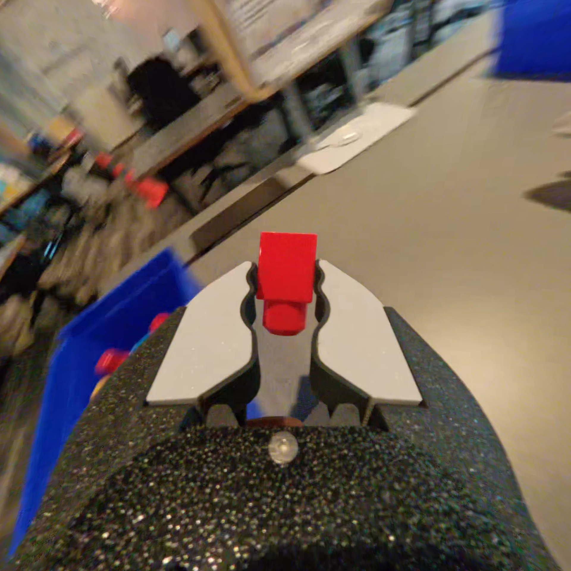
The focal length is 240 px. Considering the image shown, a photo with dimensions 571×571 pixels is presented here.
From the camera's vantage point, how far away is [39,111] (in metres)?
4.950

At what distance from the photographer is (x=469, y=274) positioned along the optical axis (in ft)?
0.892

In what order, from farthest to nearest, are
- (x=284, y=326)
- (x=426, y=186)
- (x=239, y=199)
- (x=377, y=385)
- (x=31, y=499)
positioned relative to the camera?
(x=239, y=199)
(x=426, y=186)
(x=31, y=499)
(x=284, y=326)
(x=377, y=385)

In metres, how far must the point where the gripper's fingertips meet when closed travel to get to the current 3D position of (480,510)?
0.118

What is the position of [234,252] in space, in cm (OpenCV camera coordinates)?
(-10.2, -6.6, 47.7)

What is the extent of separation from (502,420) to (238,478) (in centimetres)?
25.2

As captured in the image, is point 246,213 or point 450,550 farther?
point 246,213

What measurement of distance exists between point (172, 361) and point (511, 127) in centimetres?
54.9

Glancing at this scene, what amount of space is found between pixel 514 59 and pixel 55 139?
6343mm

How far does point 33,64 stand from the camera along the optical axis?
4.695m

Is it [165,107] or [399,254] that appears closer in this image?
[399,254]

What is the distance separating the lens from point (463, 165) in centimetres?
36.3

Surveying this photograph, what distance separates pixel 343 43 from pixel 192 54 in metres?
6.149

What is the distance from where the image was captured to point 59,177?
10.868ft

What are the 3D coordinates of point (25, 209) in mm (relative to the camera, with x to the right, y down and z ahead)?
(-3824, -1116, 3518)

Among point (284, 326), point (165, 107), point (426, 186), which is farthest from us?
point (165, 107)

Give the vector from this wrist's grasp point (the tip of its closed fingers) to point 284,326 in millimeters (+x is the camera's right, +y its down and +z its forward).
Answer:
(0, 32, -10)

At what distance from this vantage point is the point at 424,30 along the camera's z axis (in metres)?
1.956

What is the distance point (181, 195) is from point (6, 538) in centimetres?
223.4

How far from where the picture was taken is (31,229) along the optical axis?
3587 mm

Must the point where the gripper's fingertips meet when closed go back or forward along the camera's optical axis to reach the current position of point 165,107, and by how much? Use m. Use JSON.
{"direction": "forward", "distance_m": 2.227}

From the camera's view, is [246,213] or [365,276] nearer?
[365,276]

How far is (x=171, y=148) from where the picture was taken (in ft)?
4.849

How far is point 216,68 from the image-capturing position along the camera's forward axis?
326.4cm

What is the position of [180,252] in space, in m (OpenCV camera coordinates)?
(-0.248, -0.077, 0.563)

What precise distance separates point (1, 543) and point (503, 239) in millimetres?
2439

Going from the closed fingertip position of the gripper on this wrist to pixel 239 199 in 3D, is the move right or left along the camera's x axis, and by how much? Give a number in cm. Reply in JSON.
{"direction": "left", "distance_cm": 11.1}
